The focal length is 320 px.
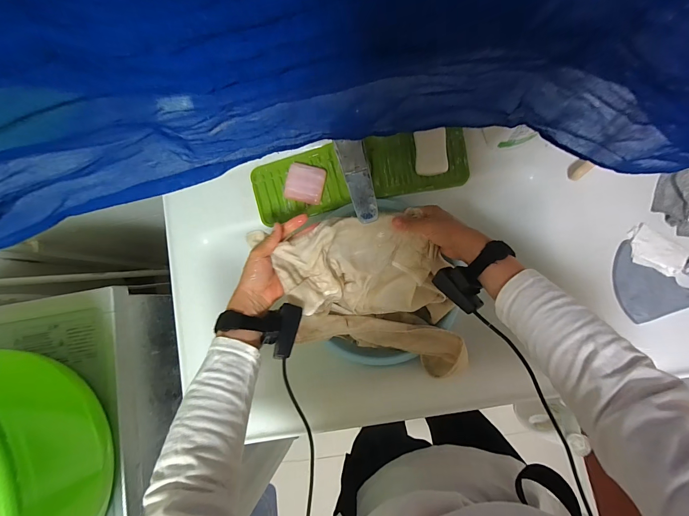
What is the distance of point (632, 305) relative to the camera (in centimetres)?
48.9

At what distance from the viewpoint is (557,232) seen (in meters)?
0.540

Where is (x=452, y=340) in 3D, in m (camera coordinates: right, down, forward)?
(0.179, 0.136, 0.522)

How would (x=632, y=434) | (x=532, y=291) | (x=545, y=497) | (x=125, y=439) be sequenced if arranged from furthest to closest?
(x=125, y=439), (x=545, y=497), (x=532, y=291), (x=632, y=434)

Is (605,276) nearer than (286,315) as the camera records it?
No

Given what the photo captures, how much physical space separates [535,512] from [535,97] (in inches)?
13.58

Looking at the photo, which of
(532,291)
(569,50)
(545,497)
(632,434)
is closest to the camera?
(569,50)

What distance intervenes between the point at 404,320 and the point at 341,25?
48.2 cm

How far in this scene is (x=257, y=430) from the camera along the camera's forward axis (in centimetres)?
52.4

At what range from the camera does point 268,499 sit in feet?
4.038

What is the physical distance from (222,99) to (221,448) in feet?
1.044

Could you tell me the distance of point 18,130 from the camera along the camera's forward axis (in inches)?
7.24

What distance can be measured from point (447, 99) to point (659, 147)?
150 mm

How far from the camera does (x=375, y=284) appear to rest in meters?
0.539

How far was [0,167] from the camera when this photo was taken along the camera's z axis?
0.649 feet

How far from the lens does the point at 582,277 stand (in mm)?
524

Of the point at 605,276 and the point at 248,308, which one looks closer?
the point at 248,308

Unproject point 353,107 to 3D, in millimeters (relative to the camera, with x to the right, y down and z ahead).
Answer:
(7, -115, 241)

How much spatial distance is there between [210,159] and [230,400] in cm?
25.6

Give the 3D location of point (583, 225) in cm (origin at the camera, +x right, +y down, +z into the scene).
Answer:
(39.3, -5.4, 51.8)

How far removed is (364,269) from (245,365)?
0.775 ft

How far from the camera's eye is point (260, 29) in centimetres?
15.2
